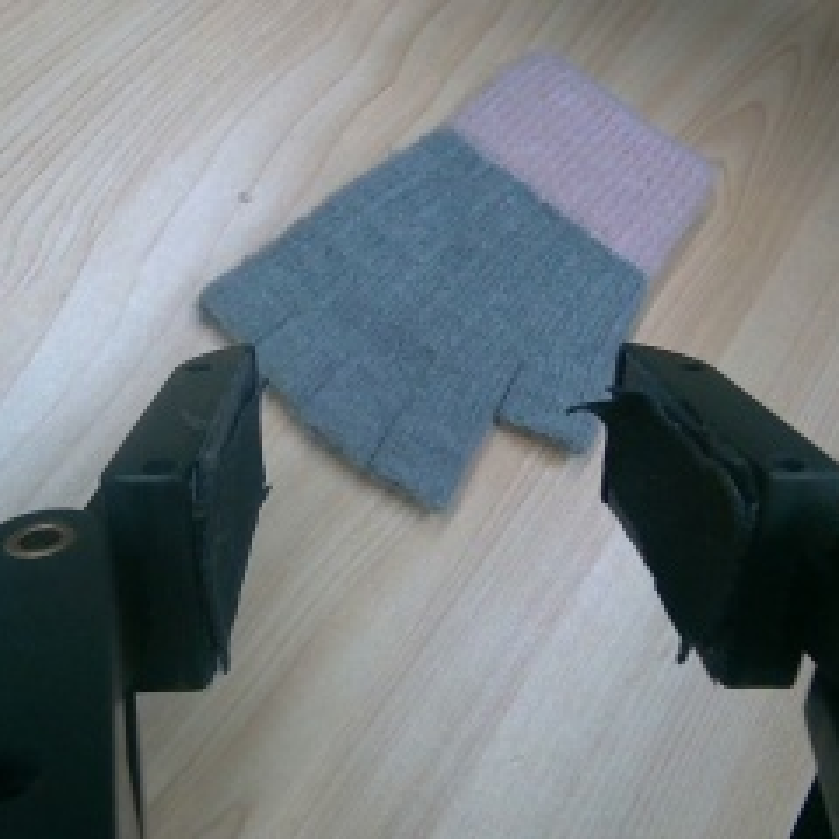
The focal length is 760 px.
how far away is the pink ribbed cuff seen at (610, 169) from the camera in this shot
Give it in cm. The camera is 26.6 cm from the pink ribbed cuff seen at (610, 169).
